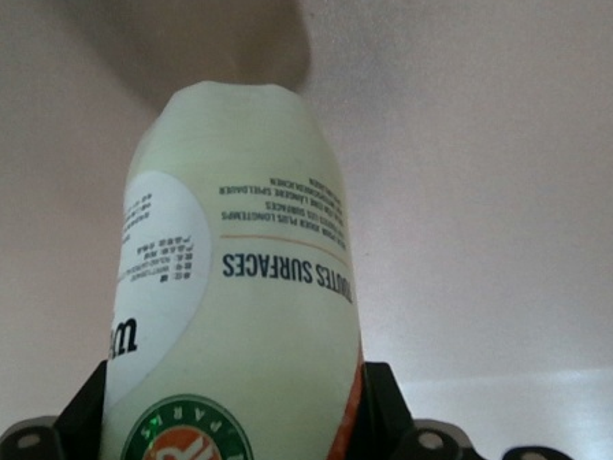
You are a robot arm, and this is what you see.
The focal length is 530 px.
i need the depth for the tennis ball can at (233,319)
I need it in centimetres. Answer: 11.6 centimetres
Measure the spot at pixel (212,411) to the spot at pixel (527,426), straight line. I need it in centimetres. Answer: 60.2 centimetres
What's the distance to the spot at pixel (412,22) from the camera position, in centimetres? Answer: 19.2 centimetres
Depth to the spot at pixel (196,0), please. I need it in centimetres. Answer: 17.8 centimetres
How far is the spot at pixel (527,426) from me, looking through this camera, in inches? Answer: 24.2 inches
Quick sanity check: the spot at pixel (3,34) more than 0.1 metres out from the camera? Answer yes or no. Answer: Yes
